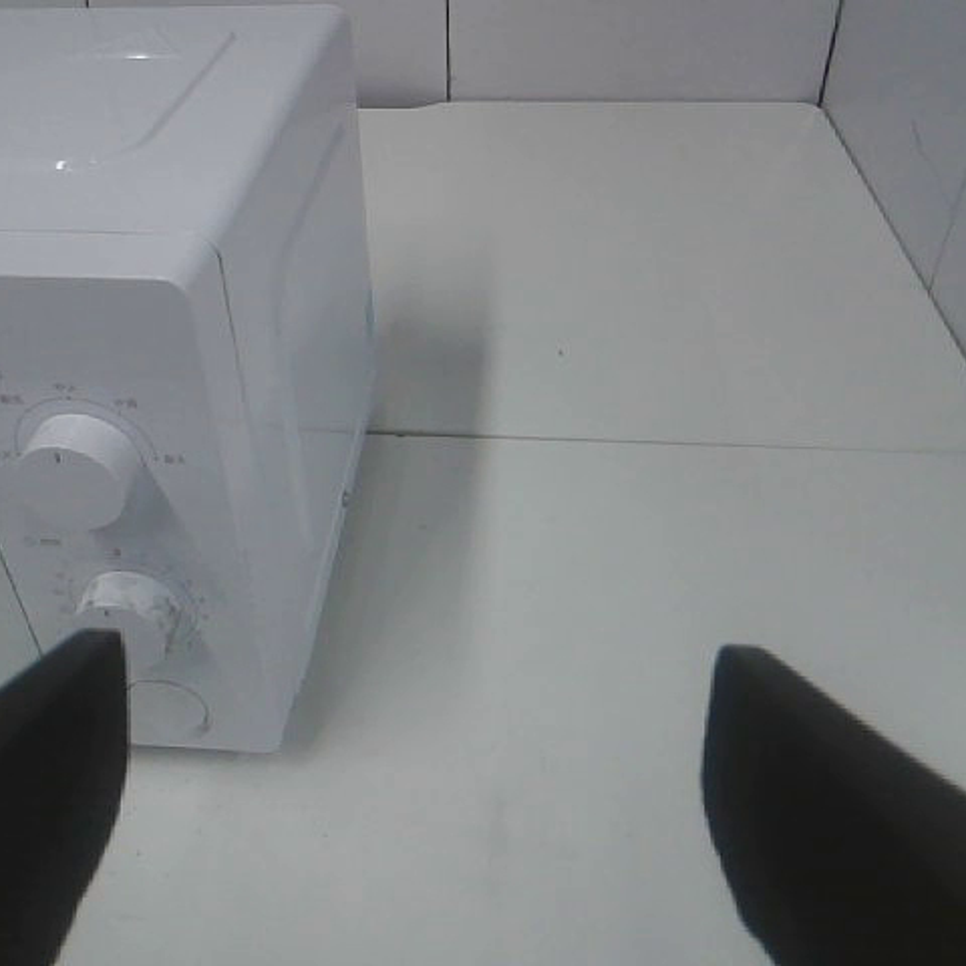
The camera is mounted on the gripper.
the round button at (79, 467) horizontal offset from tool tip - 0.107 metres to the left.
tool tip to the round button at (79, 467) along axis - 0.200 metres.
